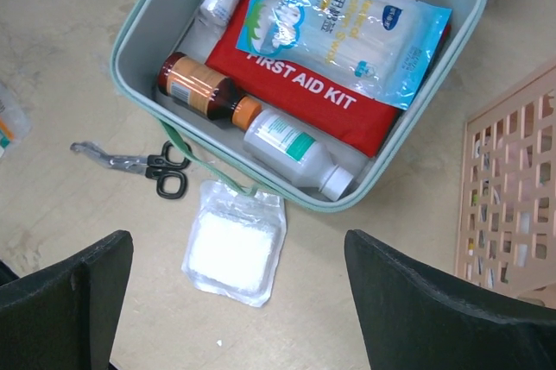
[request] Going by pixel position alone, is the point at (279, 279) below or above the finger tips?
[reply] below
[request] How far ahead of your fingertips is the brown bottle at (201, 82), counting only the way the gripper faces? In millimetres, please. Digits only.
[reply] 218
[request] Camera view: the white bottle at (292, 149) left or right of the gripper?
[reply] right
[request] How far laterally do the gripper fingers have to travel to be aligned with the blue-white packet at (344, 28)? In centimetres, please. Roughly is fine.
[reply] right 9
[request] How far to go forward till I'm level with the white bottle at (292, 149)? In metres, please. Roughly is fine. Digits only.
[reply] 0.15
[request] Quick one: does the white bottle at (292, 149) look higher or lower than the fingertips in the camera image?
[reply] higher
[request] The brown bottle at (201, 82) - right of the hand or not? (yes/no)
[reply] no
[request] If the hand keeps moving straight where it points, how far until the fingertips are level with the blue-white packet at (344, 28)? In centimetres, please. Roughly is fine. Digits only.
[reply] 24
